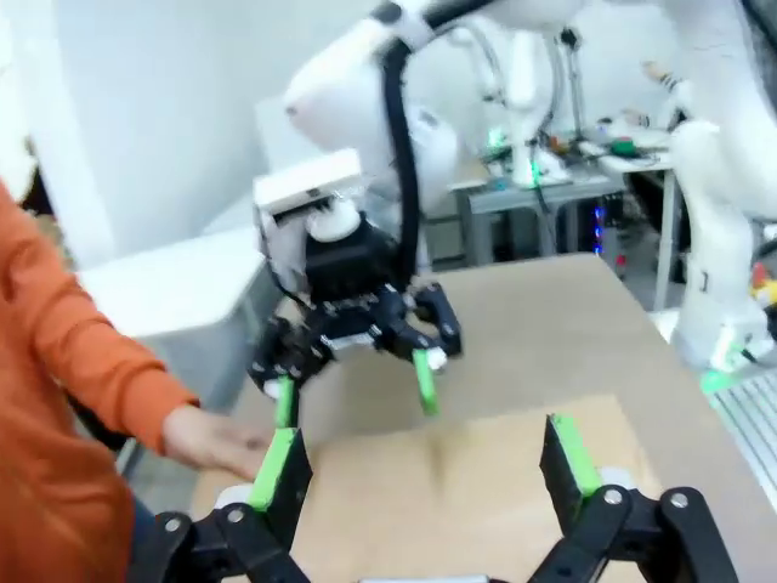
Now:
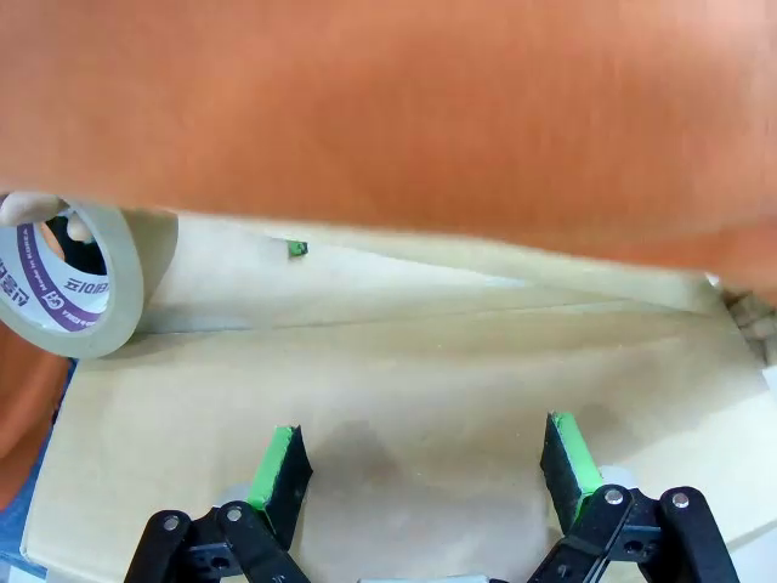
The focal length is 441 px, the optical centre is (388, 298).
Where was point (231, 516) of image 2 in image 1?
on the gripper
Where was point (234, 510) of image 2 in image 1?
on the gripper
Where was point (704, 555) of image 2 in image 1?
on the gripper
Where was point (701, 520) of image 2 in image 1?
on the gripper
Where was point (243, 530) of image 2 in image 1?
on the gripper
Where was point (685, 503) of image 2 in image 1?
on the gripper
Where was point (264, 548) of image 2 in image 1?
on the gripper
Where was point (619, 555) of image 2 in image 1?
on the gripper
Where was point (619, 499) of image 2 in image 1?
on the gripper
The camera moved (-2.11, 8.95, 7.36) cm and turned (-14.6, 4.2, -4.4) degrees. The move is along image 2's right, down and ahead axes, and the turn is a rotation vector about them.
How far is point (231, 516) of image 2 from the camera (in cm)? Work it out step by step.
In image 1: it moves with the camera, so can't triangulate
Depth: about 11.5 cm
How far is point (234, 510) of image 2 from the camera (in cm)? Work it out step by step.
In image 1: it moves with the camera, so can't triangulate
Depth: about 11.7 cm
